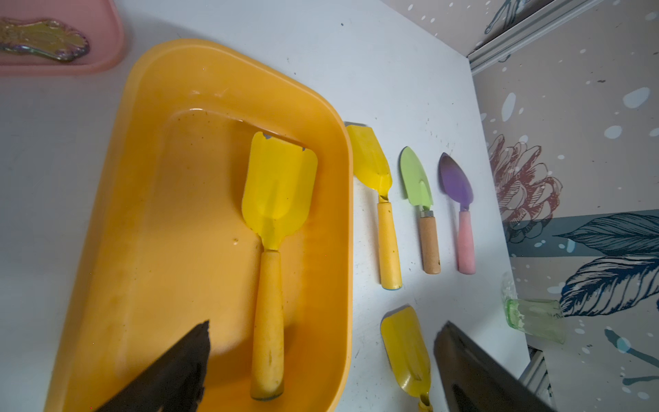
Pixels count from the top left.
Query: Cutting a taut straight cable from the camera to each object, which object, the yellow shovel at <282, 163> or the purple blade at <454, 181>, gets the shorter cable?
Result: The yellow shovel.
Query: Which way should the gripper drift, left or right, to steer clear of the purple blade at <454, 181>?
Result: Left.
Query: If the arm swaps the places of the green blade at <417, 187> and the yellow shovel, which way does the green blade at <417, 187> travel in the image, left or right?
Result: Left.
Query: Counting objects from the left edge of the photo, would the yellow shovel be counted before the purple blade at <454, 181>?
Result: Yes.
